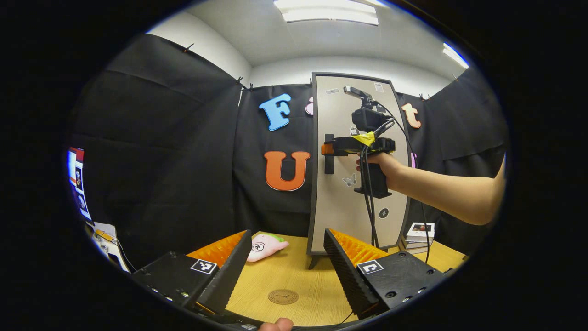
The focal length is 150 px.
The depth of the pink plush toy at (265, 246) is 21 inches.
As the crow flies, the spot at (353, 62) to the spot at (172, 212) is 99 inches.
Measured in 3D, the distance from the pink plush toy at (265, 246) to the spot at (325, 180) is 16 inches.
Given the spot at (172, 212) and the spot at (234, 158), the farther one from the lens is the spot at (234, 158).
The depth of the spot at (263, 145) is 40 inches.
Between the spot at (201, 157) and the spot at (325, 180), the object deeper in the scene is the spot at (201, 157).
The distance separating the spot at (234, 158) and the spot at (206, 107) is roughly 18 inches.
